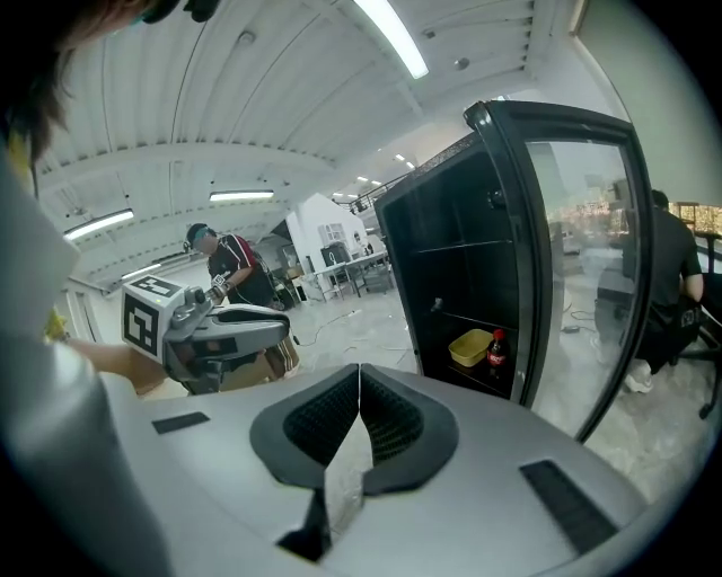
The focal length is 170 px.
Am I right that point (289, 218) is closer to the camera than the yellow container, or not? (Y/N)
N.
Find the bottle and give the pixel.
(494, 352)
